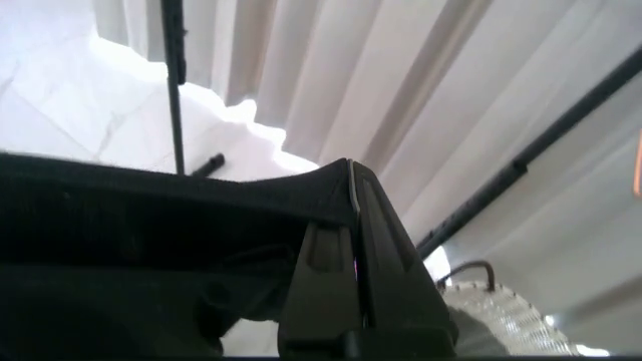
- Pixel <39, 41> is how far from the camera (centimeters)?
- 136.9 centimeters.
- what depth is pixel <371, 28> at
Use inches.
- 34.9 inches.
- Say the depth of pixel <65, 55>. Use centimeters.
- 136.1 centimeters.
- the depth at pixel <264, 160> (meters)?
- 1.310 meters.
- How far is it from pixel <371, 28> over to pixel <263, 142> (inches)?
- 26.0 inches.
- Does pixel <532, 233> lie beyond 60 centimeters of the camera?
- Yes.
